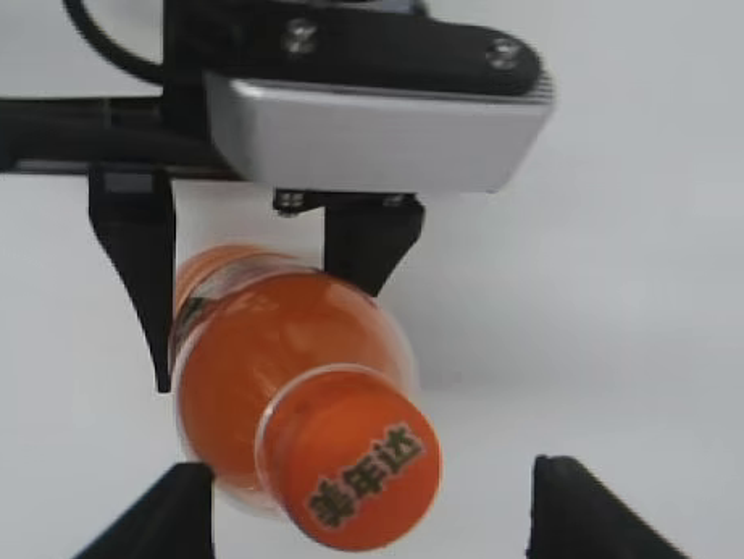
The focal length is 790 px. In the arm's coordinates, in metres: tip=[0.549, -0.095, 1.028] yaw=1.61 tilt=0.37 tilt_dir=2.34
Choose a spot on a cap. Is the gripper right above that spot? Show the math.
Cap: pixel (354, 469)
Where the gripper would land: (347, 485)
Gap right in the picture ≈ 0.001 m
Gap up in the picture ≈ 0.003 m
Picture right, in the arm's axes = (cos(yaw), sin(yaw)) = (cos(1.61), sin(1.61)) = (-0.039, 0.999)
Picture up, in the arm's axes = (-sin(yaw), cos(yaw)) = (-0.999, -0.039)
Move = gap right · picture right + gap up · picture up = 0.001 · (-0.039, 0.999) + 0.003 · (-0.999, -0.039) = (-0.003, 0.001) m
New position = tip + move = (0.549, -0.095) + (-0.003, 0.001) = (0.546, -0.094) m
Distance to move = √((-0.003)² + 0.001²) = 0.003 m
Lined up (within 0.02 m)? 0.003 < 0.02, so yes
